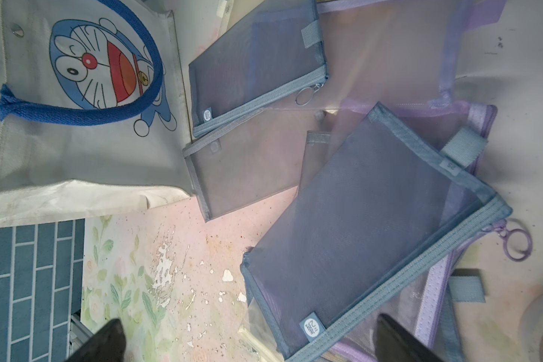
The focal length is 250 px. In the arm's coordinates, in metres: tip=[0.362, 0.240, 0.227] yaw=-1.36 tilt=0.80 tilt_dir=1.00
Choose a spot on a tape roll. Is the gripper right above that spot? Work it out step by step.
Tape roll: at (539, 317)
Where the gripper would land: (354, 251)
Offset right in the picture ≈ 0.121 m
Offset up in the picture ≈ -0.034 m
Picture right, in the arm's axes = (cos(yaw), sin(yaw)) = (cos(-1.36), sin(-1.36)) = (0.209, -0.978)
Picture up, in the arm's axes = (-sin(yaw), cos(yaw)) = (0.978, 0.209)
Move = offset right · picture right + offset up · picture up = 0.121 · (0.209, -0.978) + (-0.034) · (0.978, 0.209) = (-0.008, -0.125) m
New position = tip + move = (0.362, 0.240) + (-0.008, -0.125) = (0.354, 0.115) m
Length of the move = √((-0.008)² + (-0.125)²) = 0.125 m
Lined up (within 0.02 m)? 0.125 ≥ 0.02, so no
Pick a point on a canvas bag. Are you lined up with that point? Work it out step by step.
Canvas bag: at (86, 40)
Where the gripper would land: (354, 251)
Offset right in the picture ≈ -0.269 m
Offset up in the picture ≈ 0.221 m
Picture right, in the arm's axes = (cos(yaw), sin(yaw)) = (cos(-1.36), sin(-1.36)) = (0.209, -0.978)
Picture up, in the arm's axes = (-sin(yaw), cos(yaw)) = (0.978, 0.209)
Move = offset right · picture right + offset up · picture up = -0.269 · (0.209, -0.978) + 0.221 · (0.978, 0.209) = (0.160, 0.309) m
New position = tip + move = (0.362, 0.240) + (0.160, 0.309) = (0.522, 0.549) m
Length of the move = √(0.160² + 0.309²) = 0.348 m
Lined up (within 0.02 m)? 0.348 ≥ 0.02, so no
